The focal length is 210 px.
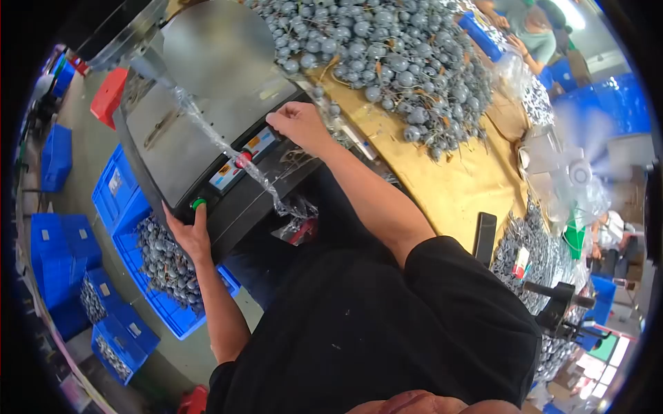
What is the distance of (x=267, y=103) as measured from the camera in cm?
37.5

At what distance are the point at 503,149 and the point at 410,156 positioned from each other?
36.1 cm

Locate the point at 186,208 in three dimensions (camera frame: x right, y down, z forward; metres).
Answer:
(-0.320, -0.013, 0.378)

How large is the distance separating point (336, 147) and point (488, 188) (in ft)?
1.423

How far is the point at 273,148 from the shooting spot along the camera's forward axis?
1.483 ft

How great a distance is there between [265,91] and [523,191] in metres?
0.811

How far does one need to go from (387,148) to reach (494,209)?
36.0 cm

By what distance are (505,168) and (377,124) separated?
43.3cm

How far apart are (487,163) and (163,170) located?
808 mm

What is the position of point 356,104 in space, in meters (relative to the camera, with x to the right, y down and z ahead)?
(0.046, -0.245, 0.429)

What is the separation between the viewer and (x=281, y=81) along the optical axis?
370 millimetres

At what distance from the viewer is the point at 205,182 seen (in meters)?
0.385

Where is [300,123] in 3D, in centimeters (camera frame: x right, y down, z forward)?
(-6.2, -16.0, 35.1)

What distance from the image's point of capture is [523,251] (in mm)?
437

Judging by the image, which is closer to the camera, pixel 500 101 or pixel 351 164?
pixel 351 164

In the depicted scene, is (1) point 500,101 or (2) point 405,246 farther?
(1) point 500,101

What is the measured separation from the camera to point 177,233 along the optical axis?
1.218ft

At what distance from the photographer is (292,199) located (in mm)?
951

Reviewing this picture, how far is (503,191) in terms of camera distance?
47.7 centimetres

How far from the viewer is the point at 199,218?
37.7 centimetres
